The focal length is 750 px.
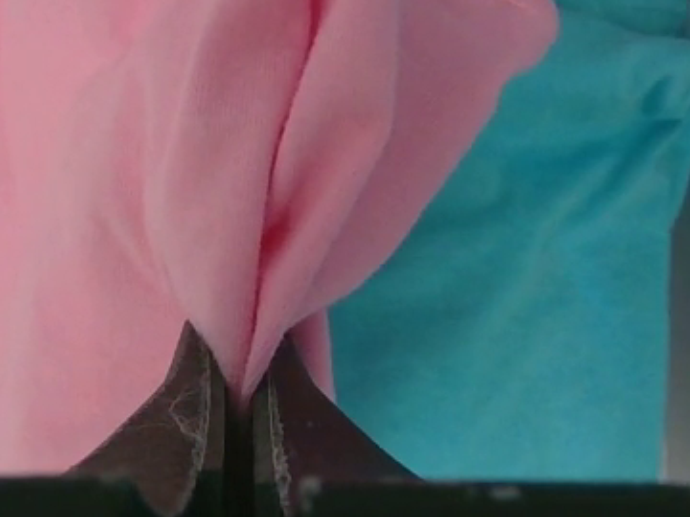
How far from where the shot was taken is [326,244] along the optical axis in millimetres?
108

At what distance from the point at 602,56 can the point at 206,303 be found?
19.1 centimetres

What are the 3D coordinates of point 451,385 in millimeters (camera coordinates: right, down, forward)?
(35, 43, 263)

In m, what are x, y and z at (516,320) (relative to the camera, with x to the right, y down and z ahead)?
(0.058, 0.021, 0.265)

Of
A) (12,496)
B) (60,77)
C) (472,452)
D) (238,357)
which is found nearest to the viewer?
(12,496)

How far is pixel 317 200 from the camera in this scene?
107 mm

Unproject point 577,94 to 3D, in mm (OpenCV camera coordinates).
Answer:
(76, -54, 255)

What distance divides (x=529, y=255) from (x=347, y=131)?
0.172 metres

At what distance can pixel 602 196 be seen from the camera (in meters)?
0.265

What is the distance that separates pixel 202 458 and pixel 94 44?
0.127 metres

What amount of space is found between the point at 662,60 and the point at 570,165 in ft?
0.141

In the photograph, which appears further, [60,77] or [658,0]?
[658,0]

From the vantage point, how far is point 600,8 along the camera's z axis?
274 mm

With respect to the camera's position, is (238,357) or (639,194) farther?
(639,194)

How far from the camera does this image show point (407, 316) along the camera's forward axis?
262mm

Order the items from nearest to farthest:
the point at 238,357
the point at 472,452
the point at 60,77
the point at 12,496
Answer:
the point at 12,496 → the point at 238,357 → the point at 60,77 → the point at 472,452

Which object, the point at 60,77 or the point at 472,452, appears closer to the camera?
the point at 60,77

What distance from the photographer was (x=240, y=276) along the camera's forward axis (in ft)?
0.347

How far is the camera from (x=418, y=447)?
0.855ft

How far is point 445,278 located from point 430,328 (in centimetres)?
1.8

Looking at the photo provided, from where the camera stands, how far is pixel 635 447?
0.261 m

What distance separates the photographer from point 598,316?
0.262 m

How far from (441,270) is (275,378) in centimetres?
16.0
